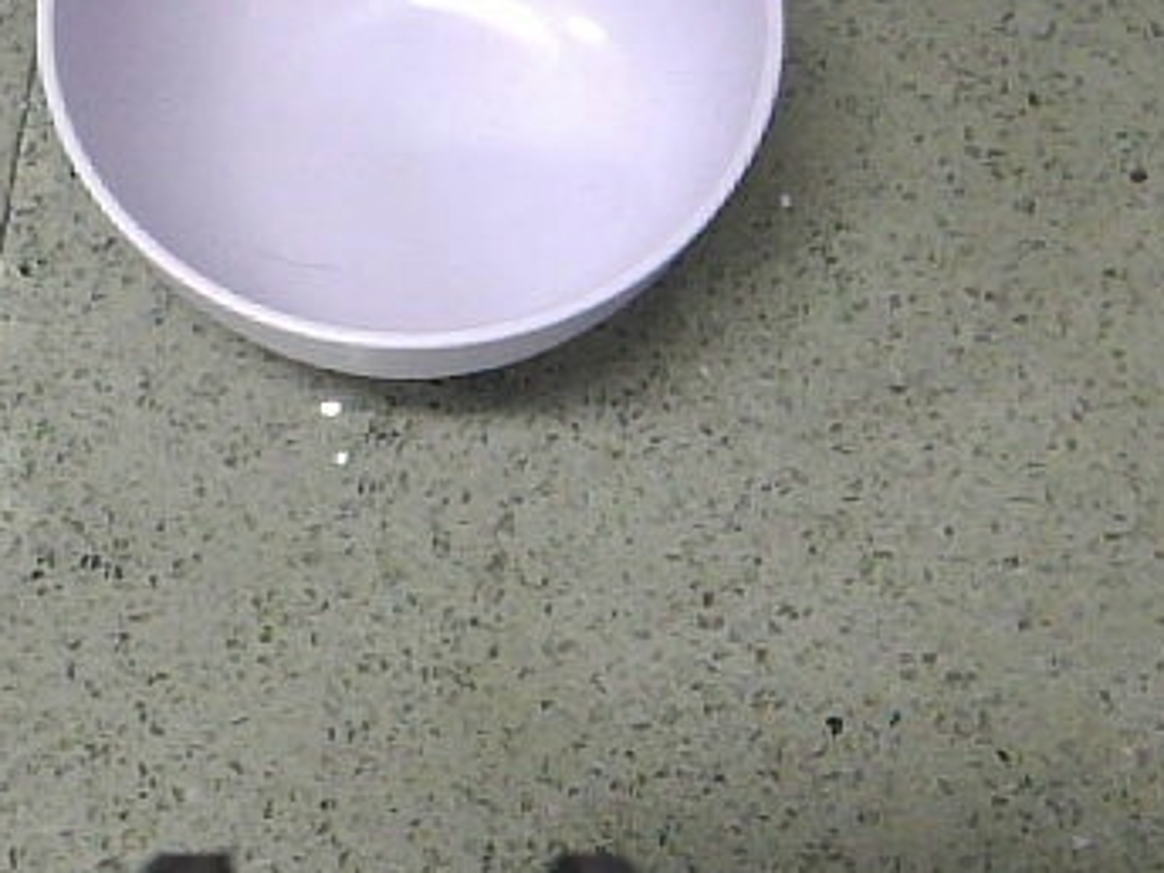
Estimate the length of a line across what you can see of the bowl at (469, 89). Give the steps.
Physical span ≈ 12.9 cm
Opposite edges: (45, 89), (776, 89)
Apparent span = 776 - 45 = 731 px
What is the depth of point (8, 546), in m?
0.332
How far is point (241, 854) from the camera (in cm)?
31.3
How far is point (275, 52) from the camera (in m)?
0.349
